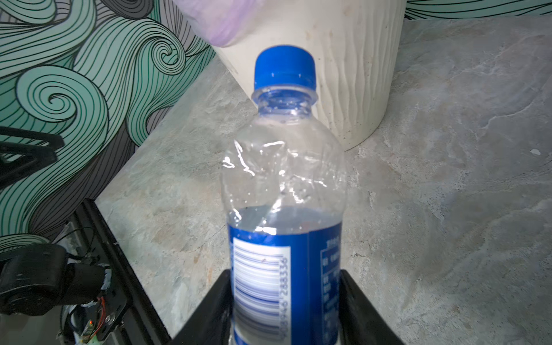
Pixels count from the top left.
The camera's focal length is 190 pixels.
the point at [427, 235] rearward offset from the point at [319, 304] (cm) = 16.9
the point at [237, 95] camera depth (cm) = 52.9
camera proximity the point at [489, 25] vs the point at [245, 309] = point at [245, 309]
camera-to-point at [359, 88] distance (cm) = 22.7
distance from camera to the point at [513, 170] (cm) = 23.7
